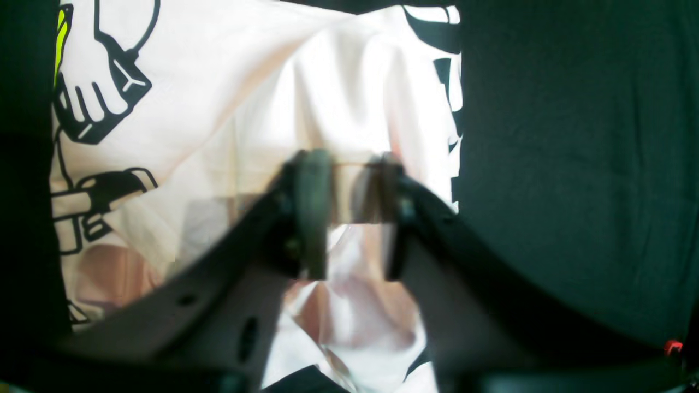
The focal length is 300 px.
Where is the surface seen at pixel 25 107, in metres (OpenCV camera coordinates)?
(-0.171, -0.047, 0.154)

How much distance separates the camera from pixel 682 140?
0.842 feet

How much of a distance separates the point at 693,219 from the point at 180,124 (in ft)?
1.446

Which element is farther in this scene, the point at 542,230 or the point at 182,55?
the point at 542,230

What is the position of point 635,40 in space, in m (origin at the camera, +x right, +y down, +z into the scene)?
(0.221, -0.121, 0.228)

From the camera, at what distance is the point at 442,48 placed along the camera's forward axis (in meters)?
0.196

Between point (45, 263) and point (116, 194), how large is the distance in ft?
0.189

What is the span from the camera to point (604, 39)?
0.221 m

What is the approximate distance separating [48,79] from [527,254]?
33.4cm

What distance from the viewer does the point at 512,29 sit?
0.204m

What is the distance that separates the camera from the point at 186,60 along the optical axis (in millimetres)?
166

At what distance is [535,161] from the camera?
0.228m

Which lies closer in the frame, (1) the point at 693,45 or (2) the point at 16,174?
(2) the point at 16,174

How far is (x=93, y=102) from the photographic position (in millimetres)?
161

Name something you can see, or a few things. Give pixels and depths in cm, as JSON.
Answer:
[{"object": "T-shirt", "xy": [218, 109], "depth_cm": 17.2}]

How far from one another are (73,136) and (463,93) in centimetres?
23.6

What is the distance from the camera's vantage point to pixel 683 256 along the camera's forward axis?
0.934ft
